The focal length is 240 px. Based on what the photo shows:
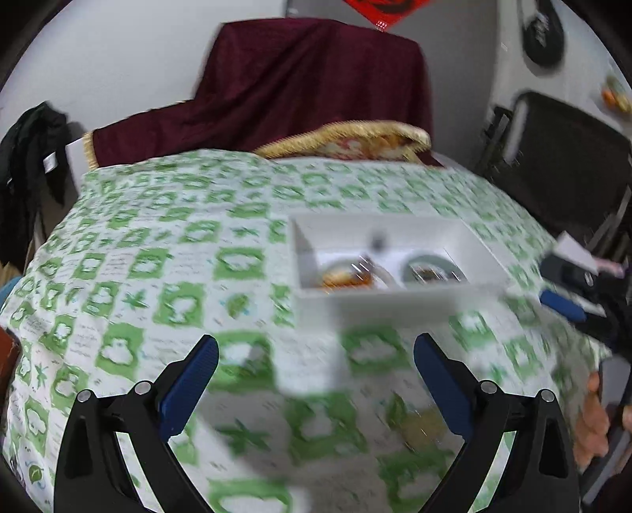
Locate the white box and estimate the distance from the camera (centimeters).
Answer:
(395,304), 15.4 centimeters

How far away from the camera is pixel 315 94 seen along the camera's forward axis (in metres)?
0.363

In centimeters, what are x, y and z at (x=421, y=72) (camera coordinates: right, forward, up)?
(21.2, 33.5, 39.7)

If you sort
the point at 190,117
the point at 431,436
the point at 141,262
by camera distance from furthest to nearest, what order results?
1. the point at 190,117
2. the point at 141,262
3. the point at 431,436

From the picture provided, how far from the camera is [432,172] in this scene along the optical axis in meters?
0.465

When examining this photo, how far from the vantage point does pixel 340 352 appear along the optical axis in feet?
0.511

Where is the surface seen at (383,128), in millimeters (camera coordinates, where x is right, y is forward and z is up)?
(135, 417, 283)

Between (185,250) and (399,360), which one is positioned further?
(185,250)

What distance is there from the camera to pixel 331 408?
0.415 ft

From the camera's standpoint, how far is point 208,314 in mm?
164

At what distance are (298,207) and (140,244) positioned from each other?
0.194 meters

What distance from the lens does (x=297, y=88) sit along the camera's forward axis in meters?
0.348

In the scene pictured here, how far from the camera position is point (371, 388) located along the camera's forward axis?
0.138 m

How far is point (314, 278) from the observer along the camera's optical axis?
207mm

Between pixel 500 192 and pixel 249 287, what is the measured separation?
0.643 m

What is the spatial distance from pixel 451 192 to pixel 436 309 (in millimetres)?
339

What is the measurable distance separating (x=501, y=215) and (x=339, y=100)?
380 millimetres

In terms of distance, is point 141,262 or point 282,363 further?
point 141,262
